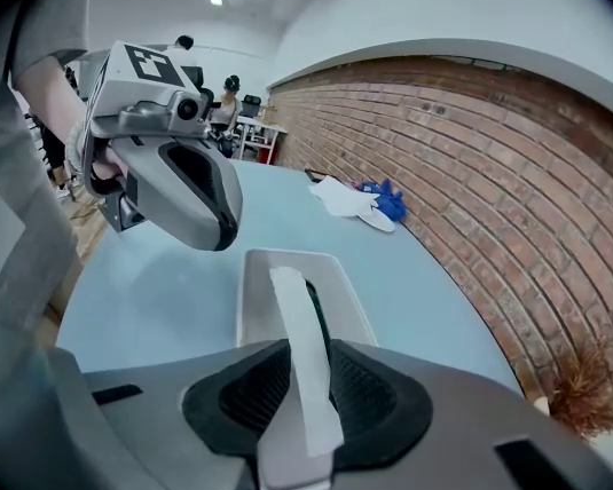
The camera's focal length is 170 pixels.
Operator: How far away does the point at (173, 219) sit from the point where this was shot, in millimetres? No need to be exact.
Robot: ~86mm
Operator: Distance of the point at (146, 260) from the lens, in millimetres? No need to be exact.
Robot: ~195mm
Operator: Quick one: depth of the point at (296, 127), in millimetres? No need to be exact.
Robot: ~1684mm
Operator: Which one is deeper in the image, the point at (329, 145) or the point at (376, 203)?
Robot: The point at (329, 145)
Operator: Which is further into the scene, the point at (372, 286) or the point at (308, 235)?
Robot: The point at (308, 235)
